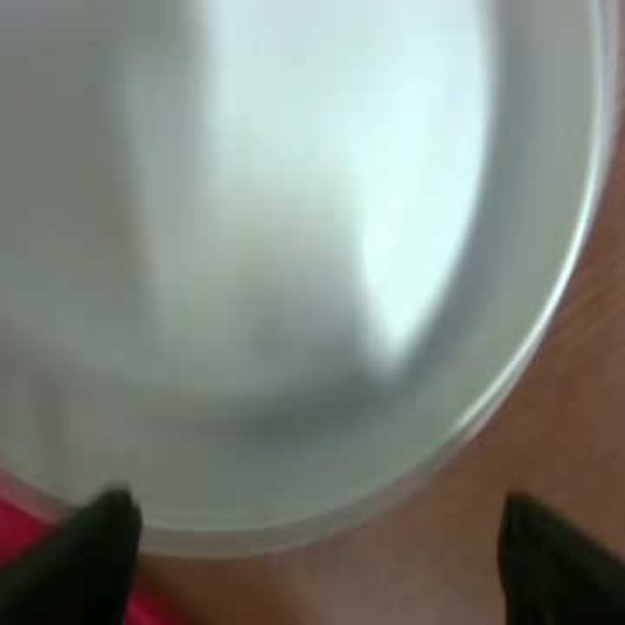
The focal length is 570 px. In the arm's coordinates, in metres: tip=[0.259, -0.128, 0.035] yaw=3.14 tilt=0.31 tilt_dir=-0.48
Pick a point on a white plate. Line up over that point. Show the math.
White plate: at (247, 486)
Where the gripper would land: (368, 398)
Error right in the image ≈ -0.033 m
Error up in the image ≈ -0.031 m
Image right, in the arm's axes = (cos(yaw), sin(yaw)) = (cos(3.14), sin(3.14)) = (-1.000, 0.002)
Image up, in the arm's axes = (-sin(yaw), cos(yaw)) = (-0.002, -1.000)
Move = error right · image right + error up · image up = -0.033 · (-1.000, 0.002) + (-0.031) · (-0.002, -1.000) = (0.033, 0.031) m
New position = tip + move = (0.259, -0.128) + (0.033, 0.031) = (0.292, -0.097) m
Length of the move = √(0.033² + 0.031²) = 0.045 m
Lined up to begin with (within 0.02 m)? 0.045 ≥ 0.02, so no
